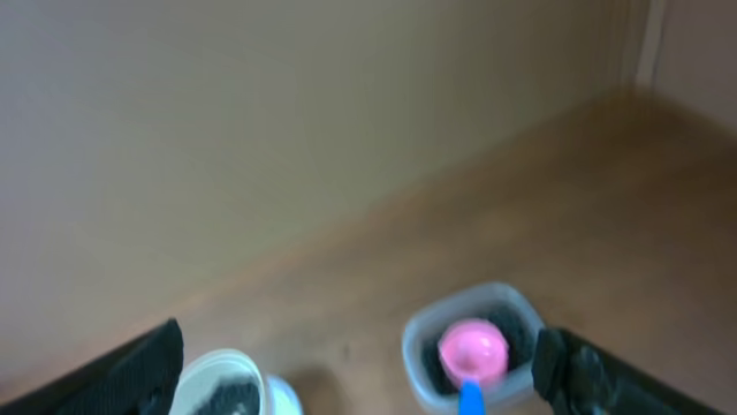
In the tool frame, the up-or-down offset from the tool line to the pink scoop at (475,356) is 10.8 in down.
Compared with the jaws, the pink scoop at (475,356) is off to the right.
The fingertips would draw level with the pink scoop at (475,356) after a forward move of 10.2 in.
